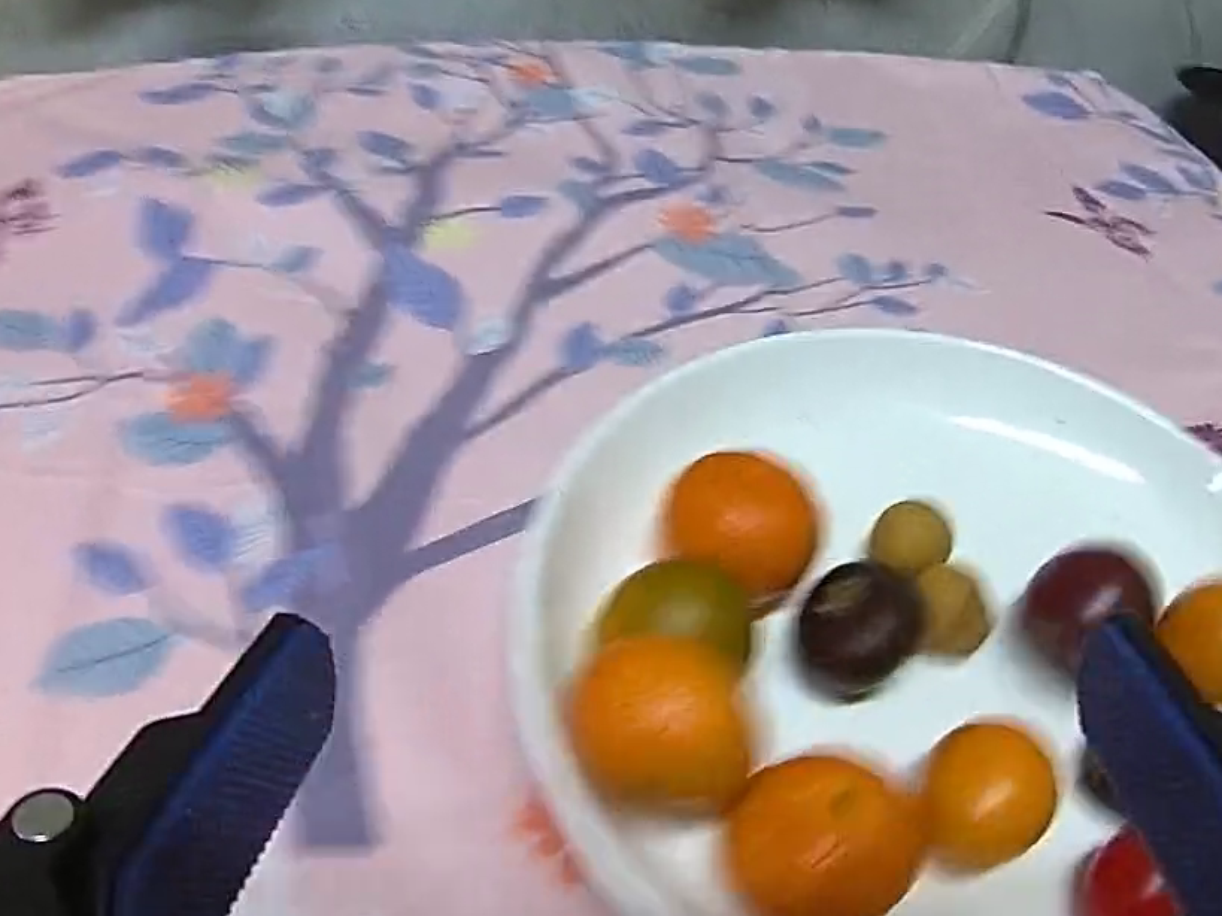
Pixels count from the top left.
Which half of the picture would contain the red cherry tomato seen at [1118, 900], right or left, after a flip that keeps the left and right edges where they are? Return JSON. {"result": "right"}
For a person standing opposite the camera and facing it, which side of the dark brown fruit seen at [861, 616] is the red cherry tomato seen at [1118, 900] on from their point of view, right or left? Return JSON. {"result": "left"}
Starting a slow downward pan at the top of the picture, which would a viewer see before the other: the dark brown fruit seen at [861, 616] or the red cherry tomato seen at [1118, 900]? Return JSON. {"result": "the dark brown fruit"}
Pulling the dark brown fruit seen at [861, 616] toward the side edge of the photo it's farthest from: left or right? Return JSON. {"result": "left"}
